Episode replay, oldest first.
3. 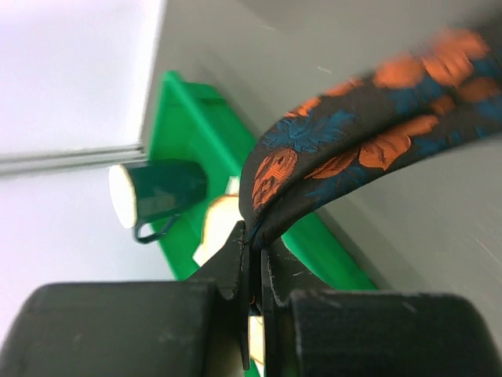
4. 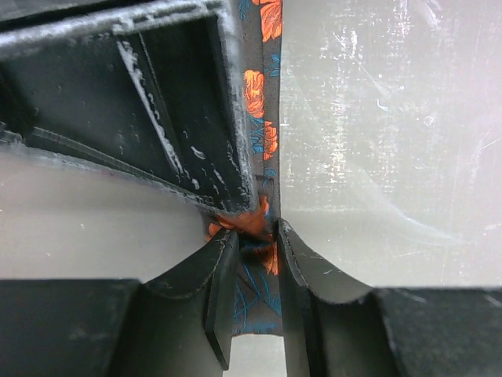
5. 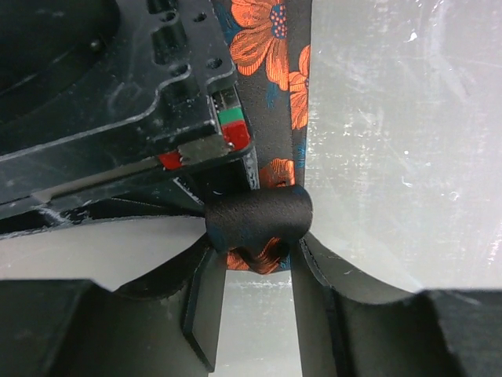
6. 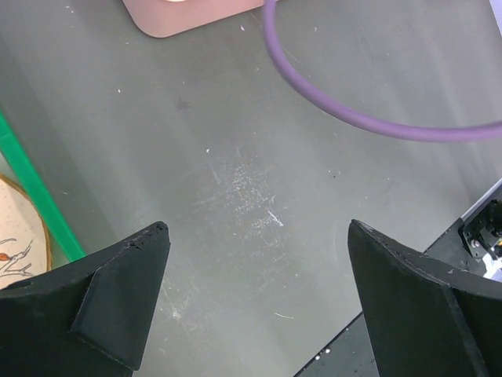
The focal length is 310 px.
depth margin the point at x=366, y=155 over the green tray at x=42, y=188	8.7 inches.
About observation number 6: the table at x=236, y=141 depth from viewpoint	14.1 inches.
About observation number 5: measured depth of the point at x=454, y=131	6.1 inches.
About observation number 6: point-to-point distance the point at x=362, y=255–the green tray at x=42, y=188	8.8 inches.
